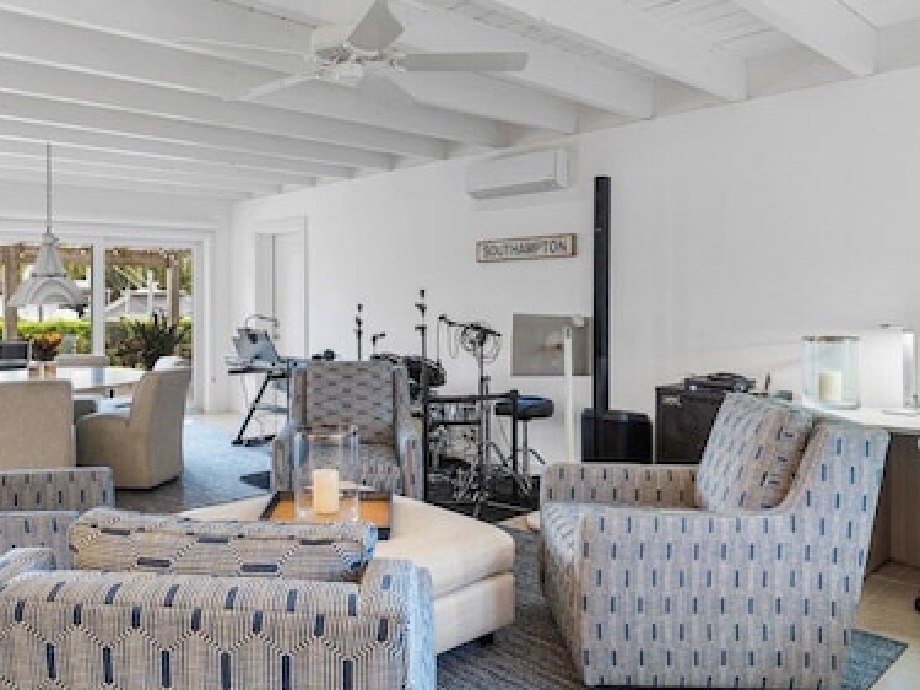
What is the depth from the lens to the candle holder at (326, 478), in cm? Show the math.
Opposite edges: (326, 424), (326, 521)
True size across the line of sight ~ 33.0 cm
Size in the image = 521 - 424 = 97 px
Focal length ~ 770 px
Depth = focal length * true size / size in the image = 770 * 33.0 / 97 = 262.0 cm
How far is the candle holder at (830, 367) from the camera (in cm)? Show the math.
Opposite edges: (831, 335), (830, 408)
True size across the line of sight ~ 34.9 cm
Size in the image = sqrt((831 - 830)**2 + (408 - 335)**2) = 73 px
Depth = focal length * true size / size in the image = 770 * 34.9 / 73 = 368.1 cm
